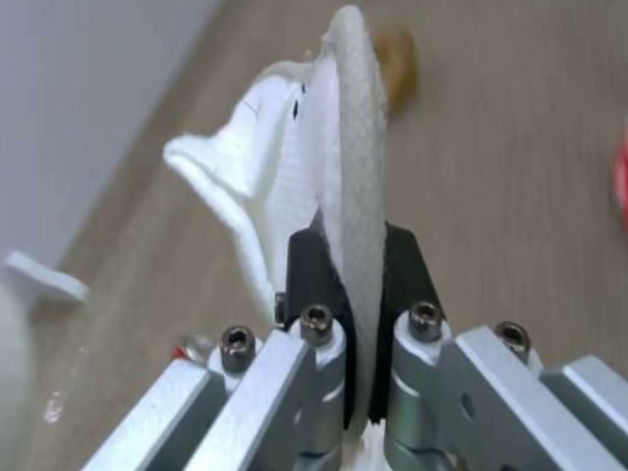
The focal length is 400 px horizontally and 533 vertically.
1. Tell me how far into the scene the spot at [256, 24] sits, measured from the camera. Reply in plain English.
From the lens, the spot at [256, 24] is about 1.04 m away.
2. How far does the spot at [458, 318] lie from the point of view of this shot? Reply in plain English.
The image puts the spot at [458, 318] at a depth of 0.42 m.
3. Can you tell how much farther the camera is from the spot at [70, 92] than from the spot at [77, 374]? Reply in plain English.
The depth of the spot at [70, 92] exceeds that of the spot at [77, 374] by 0.20 m.
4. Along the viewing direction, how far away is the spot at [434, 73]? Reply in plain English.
The z-distance from the camera to the spot at [434, 73] is 0.63 m.
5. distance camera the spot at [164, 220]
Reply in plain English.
Measured from the camera, the spot at [164, 220] is 0.78 m away.
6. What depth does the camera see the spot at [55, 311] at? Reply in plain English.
The spot at [55, 311] sits 0.80 m from the camera.
